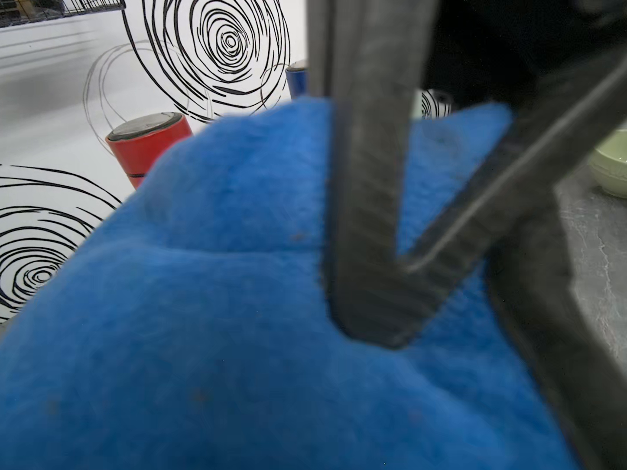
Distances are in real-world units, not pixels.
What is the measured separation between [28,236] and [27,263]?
0.041 meters

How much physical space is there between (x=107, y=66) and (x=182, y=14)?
0.152m

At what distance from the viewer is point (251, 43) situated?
0.634 m

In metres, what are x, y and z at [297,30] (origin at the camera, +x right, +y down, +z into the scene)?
(-0.033, -0.451, 0.692)

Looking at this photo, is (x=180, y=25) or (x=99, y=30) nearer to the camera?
(x=99, y=30)

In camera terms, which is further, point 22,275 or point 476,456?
point 22,275

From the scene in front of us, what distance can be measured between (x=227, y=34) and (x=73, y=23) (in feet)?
0.780

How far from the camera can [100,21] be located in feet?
1.568

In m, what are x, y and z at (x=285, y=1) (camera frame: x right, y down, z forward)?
(-0.057, -0.482, 0.651)

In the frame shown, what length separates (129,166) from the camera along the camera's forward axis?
0.265 meters

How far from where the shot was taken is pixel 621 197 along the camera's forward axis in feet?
1.216

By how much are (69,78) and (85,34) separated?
0.212 ft

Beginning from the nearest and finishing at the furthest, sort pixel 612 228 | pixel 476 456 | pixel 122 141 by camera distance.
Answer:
pixel 476 456, pixel 122 141, pixel 612 228

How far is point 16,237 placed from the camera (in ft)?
1.624

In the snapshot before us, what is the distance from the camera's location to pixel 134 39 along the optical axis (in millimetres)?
511

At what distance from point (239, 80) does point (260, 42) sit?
0.092 m

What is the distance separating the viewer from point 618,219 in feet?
1.142

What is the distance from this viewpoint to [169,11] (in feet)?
1.729

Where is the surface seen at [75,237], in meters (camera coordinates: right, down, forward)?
(-0.392, 0.003, 0.542)

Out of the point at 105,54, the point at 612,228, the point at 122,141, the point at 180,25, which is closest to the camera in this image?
the point at 122,141

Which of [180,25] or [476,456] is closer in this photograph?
[476,456]

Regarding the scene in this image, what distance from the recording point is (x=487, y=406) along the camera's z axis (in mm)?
43
